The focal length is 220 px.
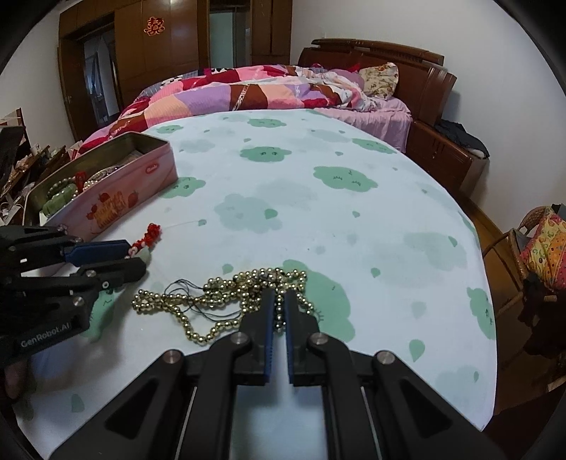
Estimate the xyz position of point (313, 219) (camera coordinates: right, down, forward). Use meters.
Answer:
(0.031, -0.019, 0.179)

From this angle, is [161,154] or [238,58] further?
[238,58]

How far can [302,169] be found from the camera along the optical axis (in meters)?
0.233

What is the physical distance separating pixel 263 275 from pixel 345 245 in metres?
0.067

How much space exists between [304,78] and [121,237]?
1.425 meters

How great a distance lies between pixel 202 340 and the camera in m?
0.110

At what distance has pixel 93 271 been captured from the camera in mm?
97

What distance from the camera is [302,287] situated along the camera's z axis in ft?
0.435

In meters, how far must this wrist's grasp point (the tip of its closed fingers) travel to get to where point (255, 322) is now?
0.039

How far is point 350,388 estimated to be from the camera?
0.169ft

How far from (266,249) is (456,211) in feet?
0.731

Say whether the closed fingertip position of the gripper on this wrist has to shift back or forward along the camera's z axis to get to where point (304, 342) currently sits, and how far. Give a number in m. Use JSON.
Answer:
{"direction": "back", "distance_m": 0.050}

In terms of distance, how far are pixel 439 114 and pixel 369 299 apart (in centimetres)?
165.9

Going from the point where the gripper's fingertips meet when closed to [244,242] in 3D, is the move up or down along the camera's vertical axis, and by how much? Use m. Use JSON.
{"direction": "up", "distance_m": 0.036}

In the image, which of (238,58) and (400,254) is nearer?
(400,254)

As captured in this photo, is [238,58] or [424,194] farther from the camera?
[238,58]

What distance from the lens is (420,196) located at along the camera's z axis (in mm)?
196

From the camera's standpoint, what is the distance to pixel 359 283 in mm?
134

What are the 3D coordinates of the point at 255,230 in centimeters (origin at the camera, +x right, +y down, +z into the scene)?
(-1.6, -0.9, 17.1)

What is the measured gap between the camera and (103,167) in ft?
0.800

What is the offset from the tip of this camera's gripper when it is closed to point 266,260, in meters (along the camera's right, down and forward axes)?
(-0.008, -0.023, 0.022)

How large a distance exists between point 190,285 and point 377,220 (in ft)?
0.521

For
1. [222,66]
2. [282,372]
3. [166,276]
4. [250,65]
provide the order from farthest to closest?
1. [222,66]
2. [250,65]
3. [166,276]
4. [282,372]

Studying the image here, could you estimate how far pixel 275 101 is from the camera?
88.1 centimetres

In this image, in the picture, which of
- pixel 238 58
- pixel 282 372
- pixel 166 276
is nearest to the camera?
pixel 282 372

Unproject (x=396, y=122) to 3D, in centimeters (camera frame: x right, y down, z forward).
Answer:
(78.0, -76.6, 108.9)

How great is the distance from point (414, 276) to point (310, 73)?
1.733 m
